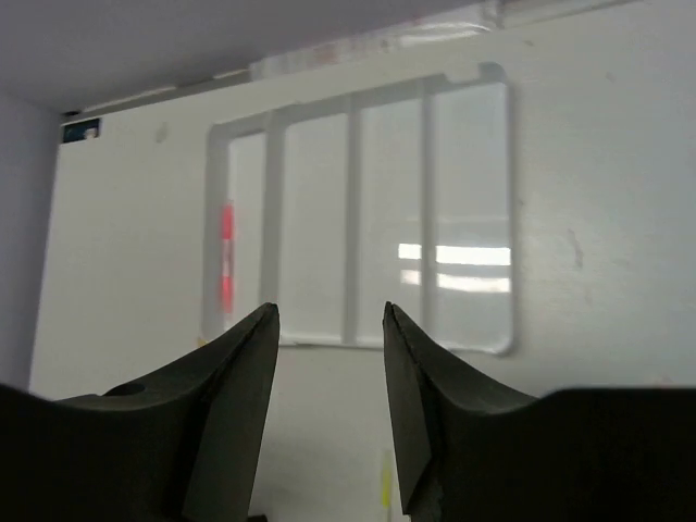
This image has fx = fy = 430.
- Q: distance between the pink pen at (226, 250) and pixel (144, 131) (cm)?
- approximately 27.1cm
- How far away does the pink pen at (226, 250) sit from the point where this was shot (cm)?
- approximately 54.2cm
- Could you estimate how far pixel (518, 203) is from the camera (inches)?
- approximately 15.5in
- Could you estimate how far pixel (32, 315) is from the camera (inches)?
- approximately 29.6in
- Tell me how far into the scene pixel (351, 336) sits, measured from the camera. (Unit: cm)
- approximately 45.2cm
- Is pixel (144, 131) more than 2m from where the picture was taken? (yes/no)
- no
